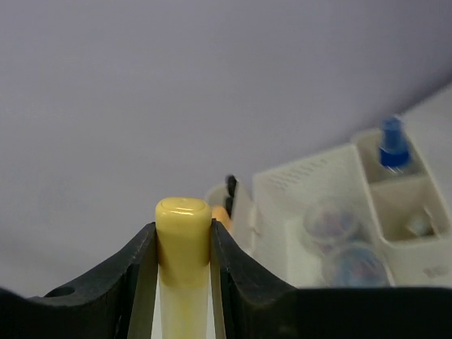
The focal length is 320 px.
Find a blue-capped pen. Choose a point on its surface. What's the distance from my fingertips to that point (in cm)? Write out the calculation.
Where the fingertips would meet: at (184, 229), depth ≈ 14.9 cm
Blue-capped pen: at (392, 144), depth ≈ 25.0 cm
Forward = object depth − fingertip depth = 25.0 − 14.9 = 10.1 cm
Right of the fingertips ≈ 15.9 cm
Down from the fingertips ≈ -5.3 cm
Straight-line distance = √(forward² + right² + down²) = √(10.1² + 15.9² + (-5.3)²) = 19.6 cm
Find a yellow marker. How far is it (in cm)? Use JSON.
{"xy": [183, 266], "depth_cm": 14.0}
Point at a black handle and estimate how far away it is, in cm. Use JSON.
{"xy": [232, 187], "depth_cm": 33.9}
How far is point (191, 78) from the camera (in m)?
0.404
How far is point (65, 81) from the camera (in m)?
0.381
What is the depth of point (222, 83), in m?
0.415
